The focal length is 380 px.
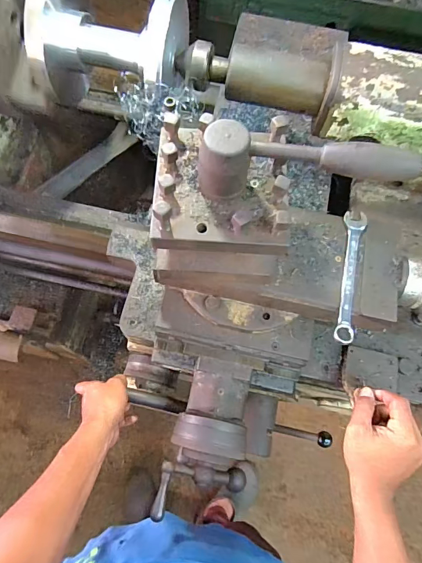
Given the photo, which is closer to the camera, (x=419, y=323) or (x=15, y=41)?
(x=15, y=41)

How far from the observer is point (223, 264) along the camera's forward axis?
1.495 ft

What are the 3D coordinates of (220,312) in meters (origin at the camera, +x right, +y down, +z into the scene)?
(0.013, 0.042, 0.519)

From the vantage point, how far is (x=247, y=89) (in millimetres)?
506

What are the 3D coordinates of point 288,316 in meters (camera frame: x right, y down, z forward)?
(0.106, 0.048, 0.523)

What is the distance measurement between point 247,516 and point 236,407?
961 millimetres

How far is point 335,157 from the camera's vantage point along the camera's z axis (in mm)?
319

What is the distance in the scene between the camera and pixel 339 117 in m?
0.498

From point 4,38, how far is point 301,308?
20.59 inches

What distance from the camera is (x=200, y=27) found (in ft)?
6.367

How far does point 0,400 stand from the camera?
1.411m

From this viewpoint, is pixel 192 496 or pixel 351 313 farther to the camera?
pixel 192 496

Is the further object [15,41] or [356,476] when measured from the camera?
[15,41]

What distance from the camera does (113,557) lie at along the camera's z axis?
0.538 meters

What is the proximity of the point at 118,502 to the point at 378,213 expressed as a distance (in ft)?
4.020

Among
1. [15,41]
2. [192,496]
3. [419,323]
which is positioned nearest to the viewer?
[15,41]

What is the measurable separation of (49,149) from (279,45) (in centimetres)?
56.3

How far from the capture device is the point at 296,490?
135.4 centimetres

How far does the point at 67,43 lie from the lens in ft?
1.648

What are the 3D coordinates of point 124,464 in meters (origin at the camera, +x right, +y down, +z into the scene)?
(-0.301, 0.636, 1.317)

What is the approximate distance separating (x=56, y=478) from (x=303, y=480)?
3.780 feet

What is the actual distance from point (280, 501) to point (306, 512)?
10.4cm

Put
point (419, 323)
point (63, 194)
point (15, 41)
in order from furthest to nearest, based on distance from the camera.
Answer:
point (63, 194)
point (419, 323)
point (15, 41)
